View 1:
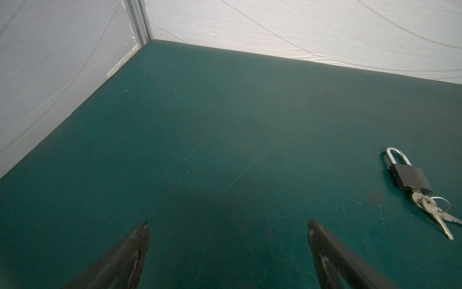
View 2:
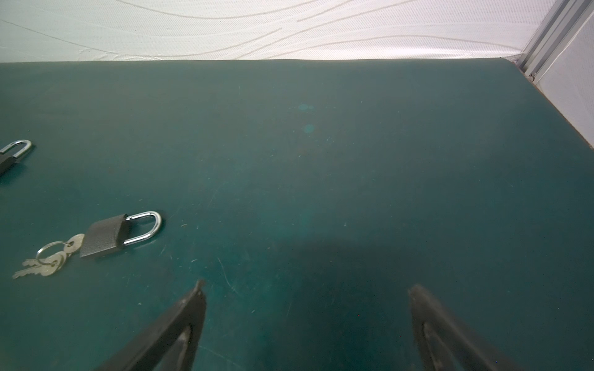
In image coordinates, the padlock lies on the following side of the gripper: left.
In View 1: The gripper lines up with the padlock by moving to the right.
